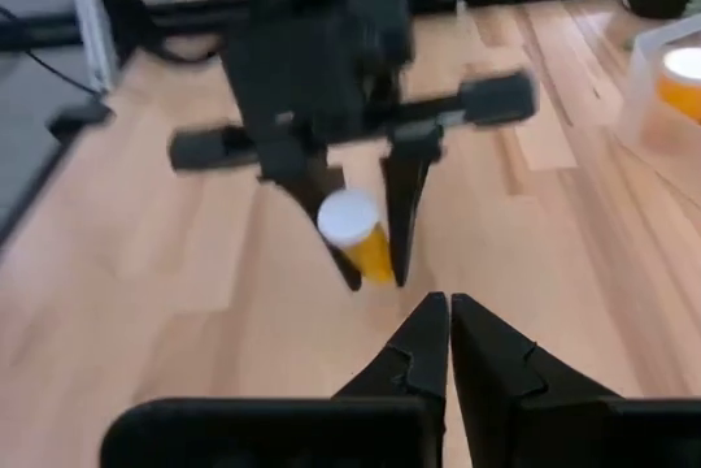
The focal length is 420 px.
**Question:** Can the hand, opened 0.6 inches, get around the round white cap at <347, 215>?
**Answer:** nope

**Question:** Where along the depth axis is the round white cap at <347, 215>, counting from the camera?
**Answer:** The round white cap at <347, 215> sits about 208 millimeters away.

